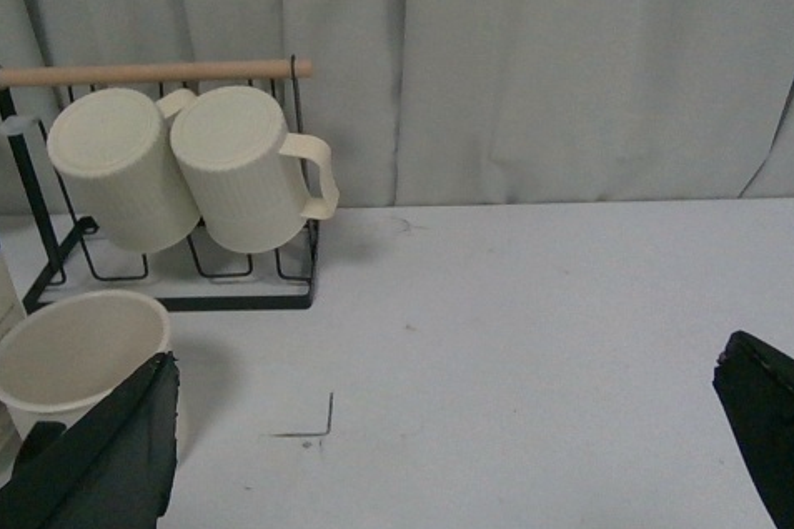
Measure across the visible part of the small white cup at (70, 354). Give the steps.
Physical size ≈ 9.5 cm
Edge pixels: (5, 405), (146, 296)
Size in pixels = √((146 − 5)² + (405 − 296)²) = 178 px
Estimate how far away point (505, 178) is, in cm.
62.2
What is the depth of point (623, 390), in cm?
44.6
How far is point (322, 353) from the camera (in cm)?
48.0
